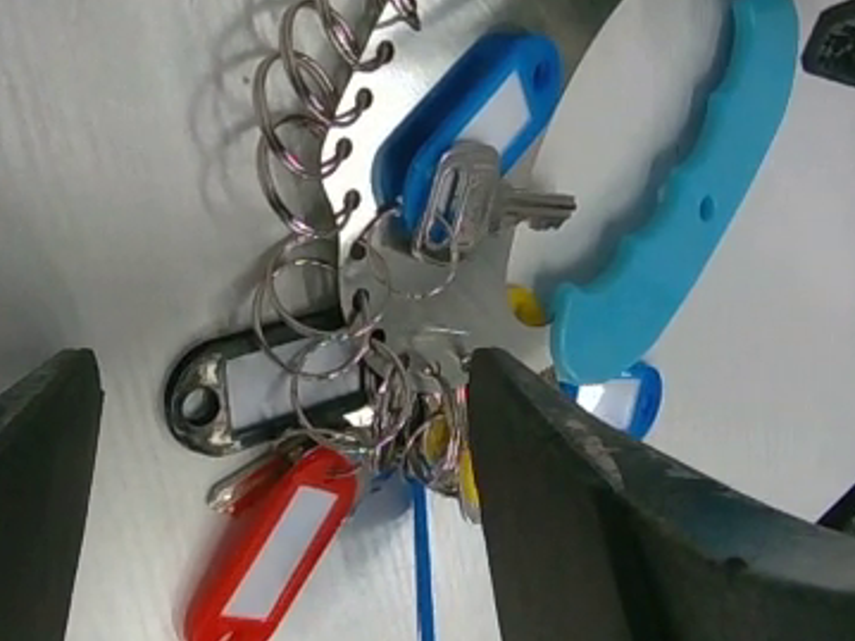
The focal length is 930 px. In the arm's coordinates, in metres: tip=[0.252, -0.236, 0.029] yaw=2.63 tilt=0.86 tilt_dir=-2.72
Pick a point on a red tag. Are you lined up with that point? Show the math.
Red tag: at (270, 549)
Going straight down, the gripper lands at: (220, 339)
Error right in the picture ≈ 0.009 m
Error up in the picture ≈ -0.043 m
Picture right, in the arm's axes = (cos(yaw), sin(yaw)) = (cos(2.63), sin(2.63)) = (-0.872, 0.490)
Picture up, in the arm's axes = (-sin(yaw), cos(yaw)) = (-0.490, -0.872)
Move = error right * picture right + error up * picture up = 0.009 * (-0.872, 0.490) + (-0.043) * (-0.490, -0.872) = (0.013, 0.042) m
Target = tip + move = (0.252, -0.236) + (0.013, 0.042) = (0.265, -0.194) m
Distance to move = sqrt(0.013^2 + 0.042^2) = 0.044 m
Lined up (within 0.02 m)? 0.044 >= 0.02, so no
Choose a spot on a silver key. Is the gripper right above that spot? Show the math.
Silver key: at (472, 203)
Going straight down, the gripper lands at: (220, 339)
Error right in the picture ≈ 0.052 m
Error up in the picture ≈ 0.020 m
Picture right, in the arm's axes = (cos(yaw), sin(yaw)) = (cos(2.63), sin(2.63)) = (-0.872, 0.490)
Picture up, in the arm's axes = (-sin(yaw), cos(yaw)) = (-0.490, -0.872)
Move = error right * picture right + error up * picture up = 0.052 * (-0.872, 0.490) + 0.020 * (-0.490, -0.872) = (-0.055, 0.008) m
Target = tip + move = (0.252, -0.236) + (-0.055, 0.008) = (0.197, -0.228) m
Distance to move = sqrt((-0.055)^2 + 0.008^2) = 0.056 m
Lined up (within 0.02 m)? 0.056 >= 0.02, so no
